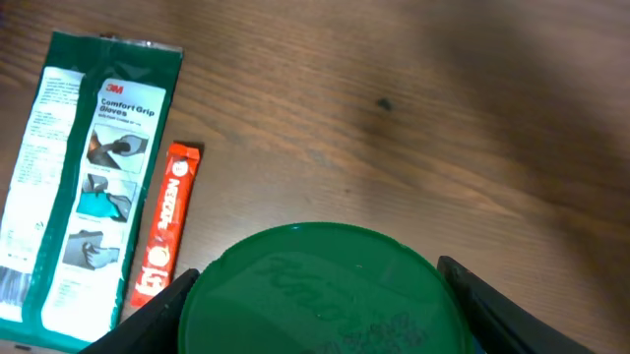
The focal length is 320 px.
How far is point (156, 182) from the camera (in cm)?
30.7
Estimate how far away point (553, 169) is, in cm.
29.4
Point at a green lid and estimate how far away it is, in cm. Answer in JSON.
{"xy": [318, 288], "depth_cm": 7.4}
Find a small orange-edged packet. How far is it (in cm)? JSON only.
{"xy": [182, 158], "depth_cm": 30.1}
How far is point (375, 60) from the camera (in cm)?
30.9
